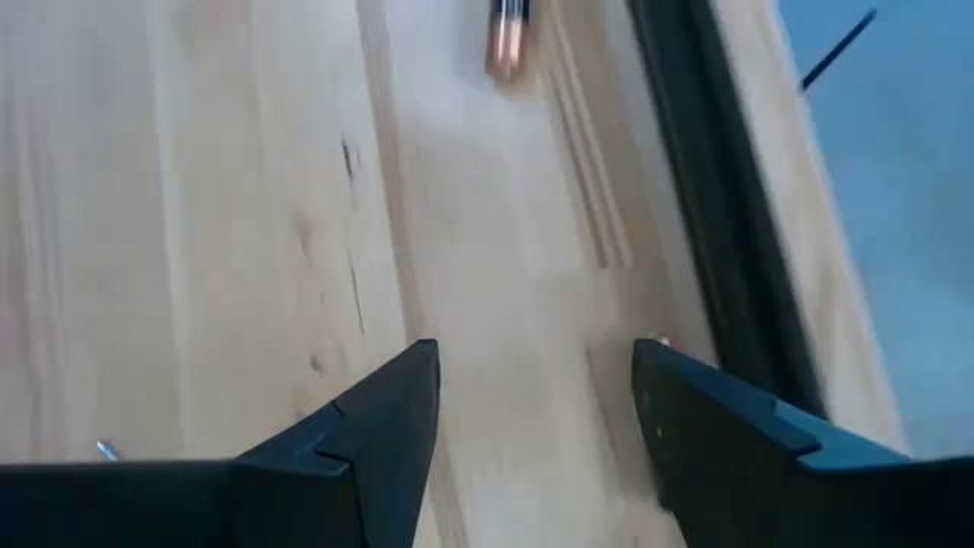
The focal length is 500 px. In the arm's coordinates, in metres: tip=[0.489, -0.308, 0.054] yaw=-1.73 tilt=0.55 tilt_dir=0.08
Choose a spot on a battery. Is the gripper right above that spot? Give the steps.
Battery: at (507, 37)
Where the gripper would land: (551, 359)
Error right in the picture: about -0.012 m
Error up in the picture: about 0.106 m
Picture right, in the arm's axes = (cos(yaw), sin(yaw)) = (cos(-1.73), sin(-1.73)) = (-0.159, -0.987)
Picture up, in the arm's axes = (-sin(yaw), cos(yaw)) = (0.987, -0.159)
Move = error right * picture right + error up * picture up = -0.012 * (-0.159, -0.987) + 0.106 * (0.987, -0.159) = (0.107, -0.005) m
Target = tip + move = (0.489, -0.308) + (0.107, -0.005) = (0.596, -0.313) m
Distance to move = sqrt(0.107^2 + (-0.005)^2) = 0.107 m
Lined up (within 0.02 m)? 0.107 >= 0.02, so no
